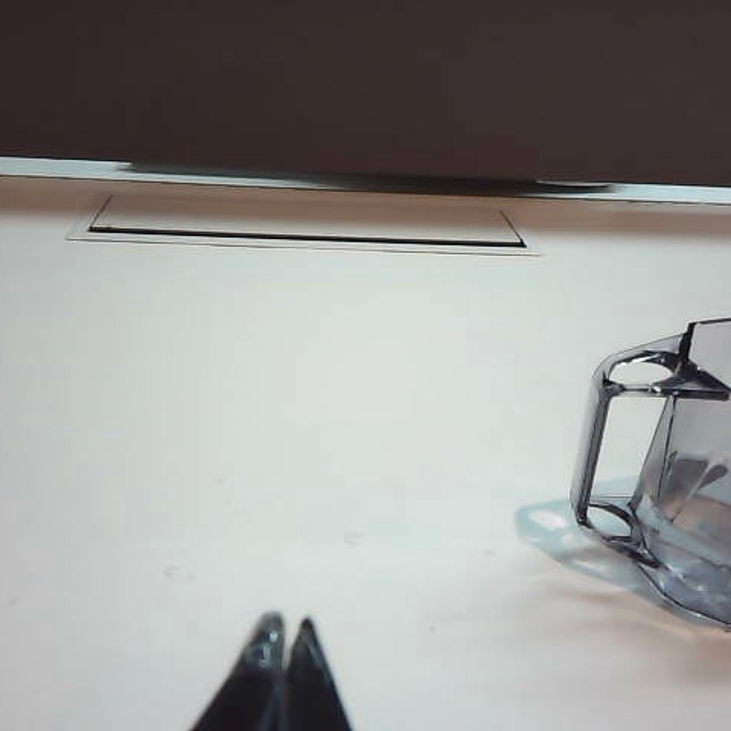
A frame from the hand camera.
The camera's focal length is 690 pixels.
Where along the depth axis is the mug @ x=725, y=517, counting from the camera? 25.1 centimeters.
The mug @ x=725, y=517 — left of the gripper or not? No.
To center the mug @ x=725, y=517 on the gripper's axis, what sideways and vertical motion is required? Right: 14.1 centimeters, then down: 9.0 centimeters.
